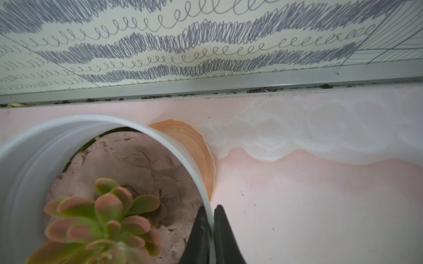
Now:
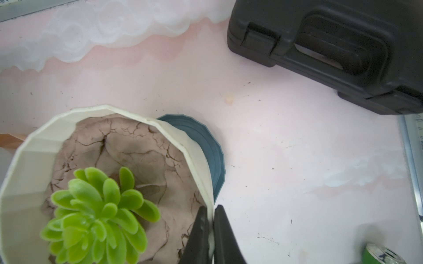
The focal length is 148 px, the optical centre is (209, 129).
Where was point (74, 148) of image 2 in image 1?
out of view
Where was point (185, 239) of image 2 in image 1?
moved
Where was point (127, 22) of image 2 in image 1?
[351, 132]
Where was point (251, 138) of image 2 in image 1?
out of view
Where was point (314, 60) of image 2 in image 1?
out of view
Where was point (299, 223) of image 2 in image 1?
out of view
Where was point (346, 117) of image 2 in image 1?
out of view
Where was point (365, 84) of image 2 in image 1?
out of view
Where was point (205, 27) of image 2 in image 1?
out of view
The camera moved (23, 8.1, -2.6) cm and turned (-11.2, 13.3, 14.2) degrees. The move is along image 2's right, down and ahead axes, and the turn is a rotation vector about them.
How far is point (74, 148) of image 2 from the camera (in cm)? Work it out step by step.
Match in image 1: out of view, so can't triangulate
Estimated depth ≈ 10.2 cm
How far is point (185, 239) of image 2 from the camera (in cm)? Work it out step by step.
Match in image 1: it moved, so can't triangulate
Estimated depth ≈ 8.9 cm
